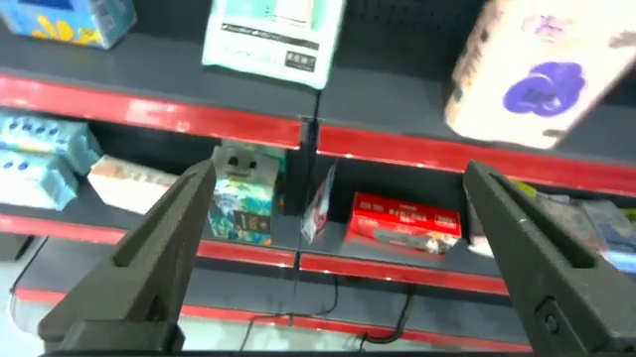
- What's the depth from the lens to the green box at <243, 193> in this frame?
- Approximately 0.595 m.
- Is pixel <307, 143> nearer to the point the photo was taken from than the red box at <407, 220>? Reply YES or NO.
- YES.
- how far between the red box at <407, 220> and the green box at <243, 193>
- Approximately 0.350 m.
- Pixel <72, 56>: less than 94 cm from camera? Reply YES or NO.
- YES.
